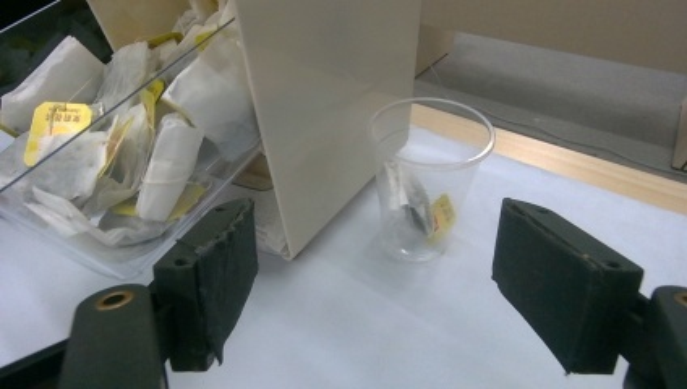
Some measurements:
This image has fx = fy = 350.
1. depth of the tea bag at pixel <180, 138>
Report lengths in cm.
13.7 cm
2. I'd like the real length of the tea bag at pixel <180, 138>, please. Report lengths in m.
0.041 m
